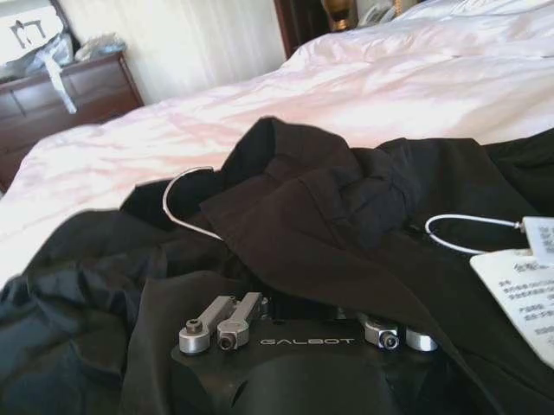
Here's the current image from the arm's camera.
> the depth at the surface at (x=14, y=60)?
Somewhere near 2286 mm.
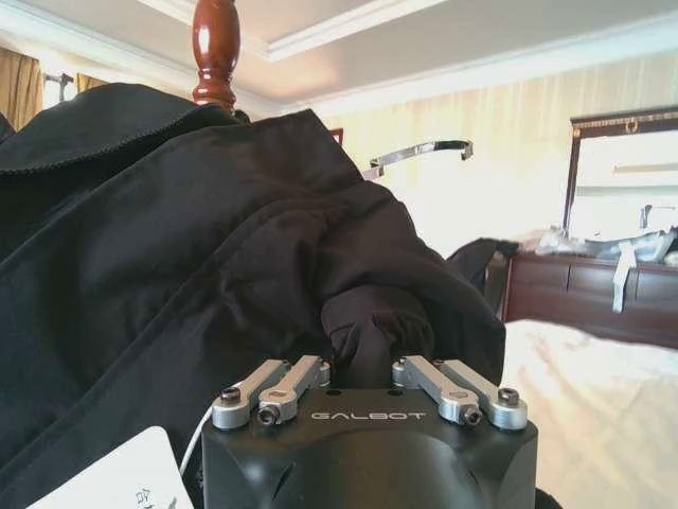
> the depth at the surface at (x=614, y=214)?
Somewhere near 2872 mm.
